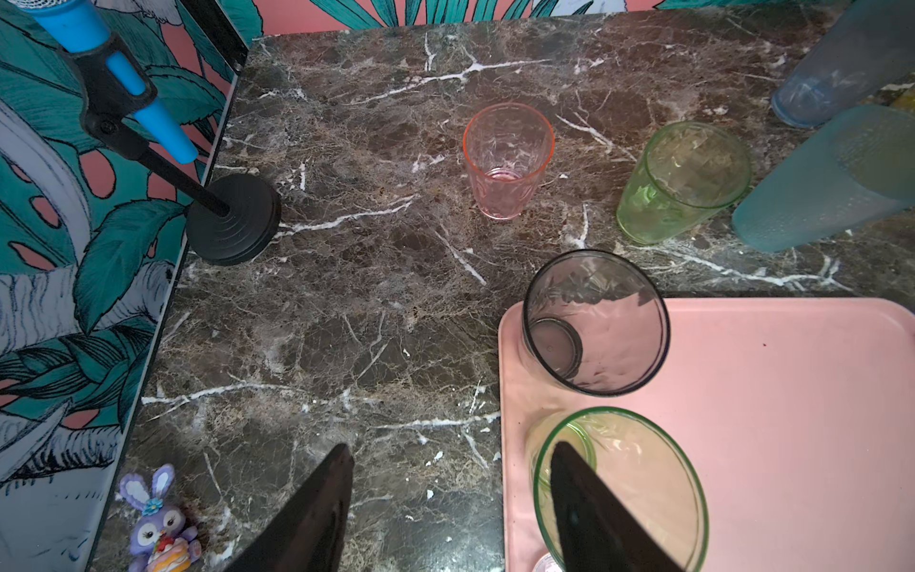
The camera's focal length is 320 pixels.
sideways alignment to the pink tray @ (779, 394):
30 centimeters to the right.
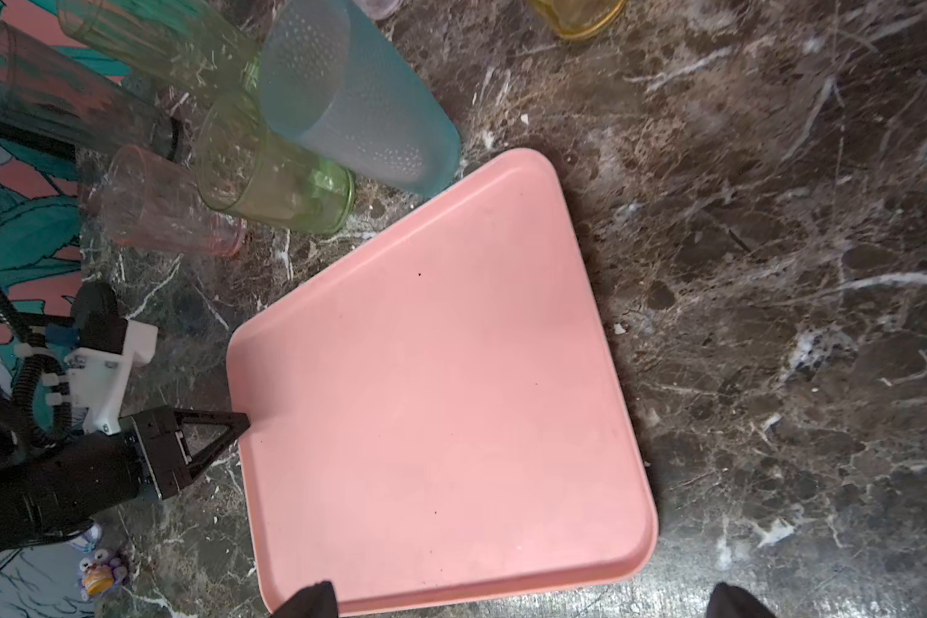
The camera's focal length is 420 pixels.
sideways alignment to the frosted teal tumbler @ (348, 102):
9 centimeters to the left.
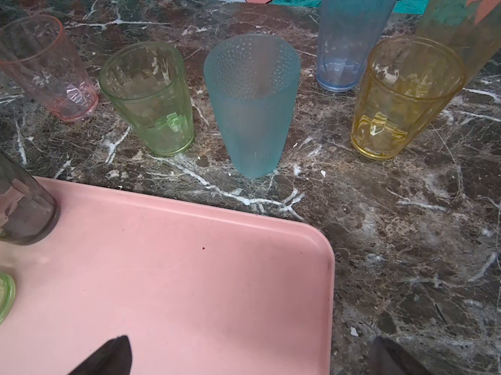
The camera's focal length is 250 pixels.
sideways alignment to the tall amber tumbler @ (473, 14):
19 centimeters to the right.
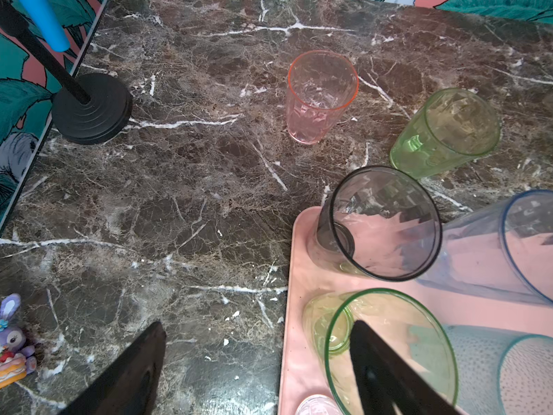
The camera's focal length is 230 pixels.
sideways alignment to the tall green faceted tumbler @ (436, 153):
21 centimeters to the right.
